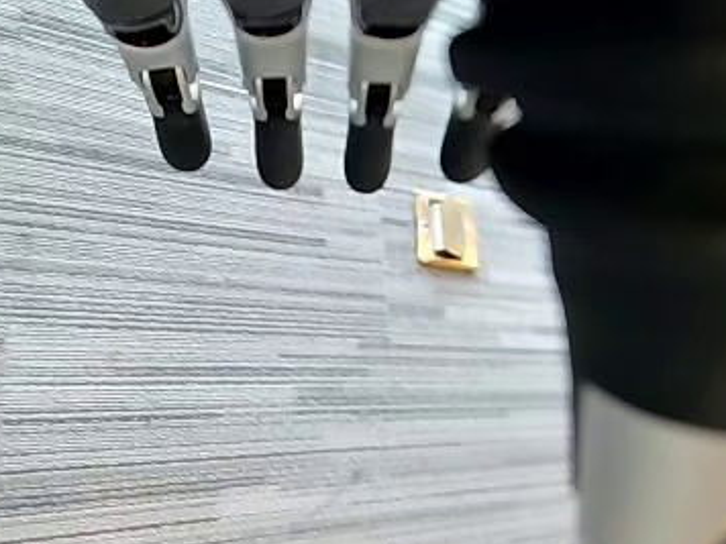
* **distance camera to the point at (21, 382):** 22.5 inches.
* **the point at (288, 498) distance to camera:** 26.5 inches.
* **the point at (219, 314) to the point at (547, 202) depth separation:** 24.0 inches.
